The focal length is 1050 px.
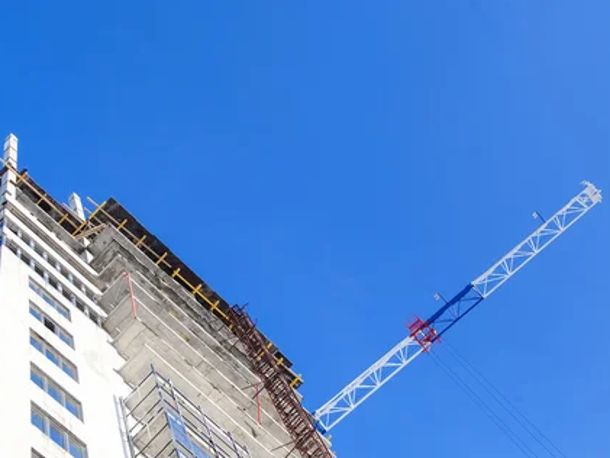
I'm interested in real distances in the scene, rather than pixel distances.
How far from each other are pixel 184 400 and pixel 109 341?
5.93 meters

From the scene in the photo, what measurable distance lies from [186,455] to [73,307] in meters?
14.5

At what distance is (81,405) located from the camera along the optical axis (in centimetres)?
4091

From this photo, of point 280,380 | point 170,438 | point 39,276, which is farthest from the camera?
point 280,380

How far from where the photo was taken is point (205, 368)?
184 feet

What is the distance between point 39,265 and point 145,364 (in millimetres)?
8807

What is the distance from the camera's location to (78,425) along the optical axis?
38.9 meters

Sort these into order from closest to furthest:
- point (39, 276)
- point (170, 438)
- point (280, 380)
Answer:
point (170, 438) < point (39, 276) < point (280, 380)

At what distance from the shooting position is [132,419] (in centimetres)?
4441

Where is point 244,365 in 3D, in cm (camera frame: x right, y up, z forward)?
(-386, -870, 6669)

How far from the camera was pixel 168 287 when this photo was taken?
2621 inches

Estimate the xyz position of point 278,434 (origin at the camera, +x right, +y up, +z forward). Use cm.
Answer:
(-152, -1192, 6110)

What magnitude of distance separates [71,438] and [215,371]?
19.2 m

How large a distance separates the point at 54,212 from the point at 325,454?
24.5m

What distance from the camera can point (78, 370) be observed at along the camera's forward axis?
44.1 m

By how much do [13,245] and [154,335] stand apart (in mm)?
8673

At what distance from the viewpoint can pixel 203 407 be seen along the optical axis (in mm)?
51769

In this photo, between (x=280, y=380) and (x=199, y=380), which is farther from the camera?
(x=280, y=380)

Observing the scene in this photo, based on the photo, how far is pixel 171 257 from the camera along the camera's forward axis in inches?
2965

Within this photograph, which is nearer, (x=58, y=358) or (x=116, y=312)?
(x=58, y=358)

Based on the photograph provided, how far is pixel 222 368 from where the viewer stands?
60.2 m

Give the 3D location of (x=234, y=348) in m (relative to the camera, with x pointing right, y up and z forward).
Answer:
(-4.68, -7.88, 69.22)
